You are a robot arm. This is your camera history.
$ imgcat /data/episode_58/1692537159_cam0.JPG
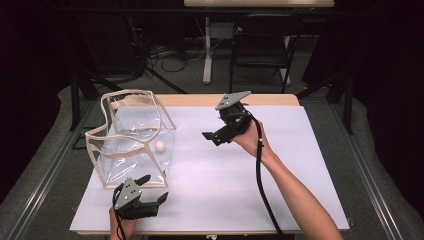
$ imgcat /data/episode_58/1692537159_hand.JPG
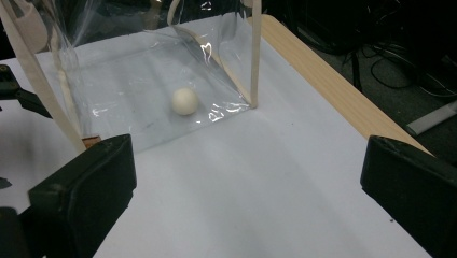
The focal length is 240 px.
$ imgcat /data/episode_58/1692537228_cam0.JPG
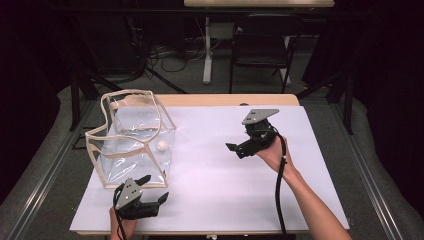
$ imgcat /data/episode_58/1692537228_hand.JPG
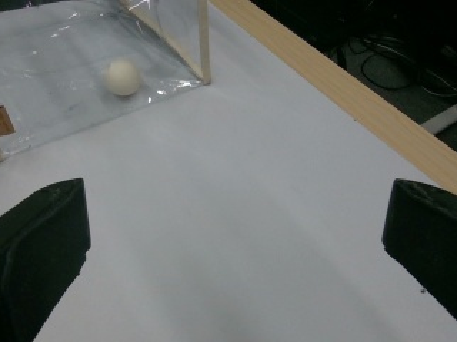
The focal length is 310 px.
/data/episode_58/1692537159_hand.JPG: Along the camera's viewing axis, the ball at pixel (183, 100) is 13 in out.
